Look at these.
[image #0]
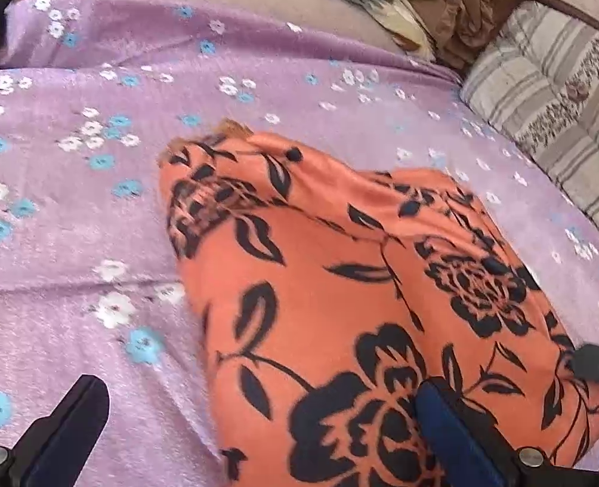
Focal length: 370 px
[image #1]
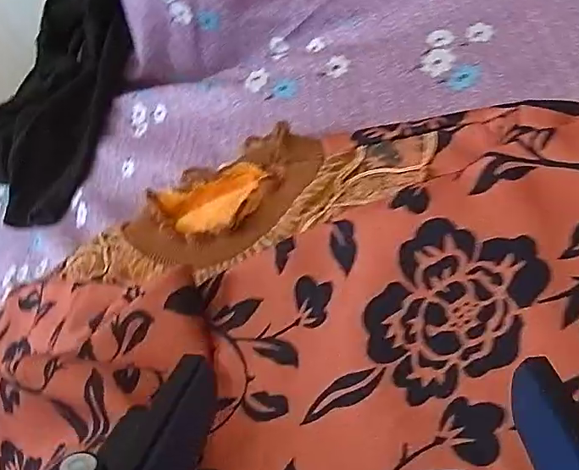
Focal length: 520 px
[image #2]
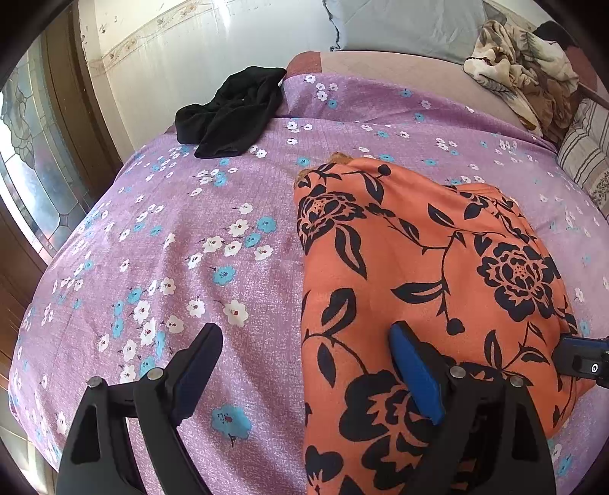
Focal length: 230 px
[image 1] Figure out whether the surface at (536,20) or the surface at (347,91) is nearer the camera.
The surface at (536,20).

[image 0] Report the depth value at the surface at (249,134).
Roughly 23.7 cm.

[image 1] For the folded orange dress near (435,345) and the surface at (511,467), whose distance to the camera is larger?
The folded orange dress near (435,345).

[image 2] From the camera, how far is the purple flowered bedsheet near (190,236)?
Roughly 24.8 cm.

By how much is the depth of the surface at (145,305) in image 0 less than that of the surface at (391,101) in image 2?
22.0 cm.

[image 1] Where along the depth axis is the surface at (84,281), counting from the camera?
Roughly 34.9 cm.

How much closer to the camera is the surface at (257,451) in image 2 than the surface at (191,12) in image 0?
34.0 cm.

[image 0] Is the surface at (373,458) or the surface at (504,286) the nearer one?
The surface at (373,458).

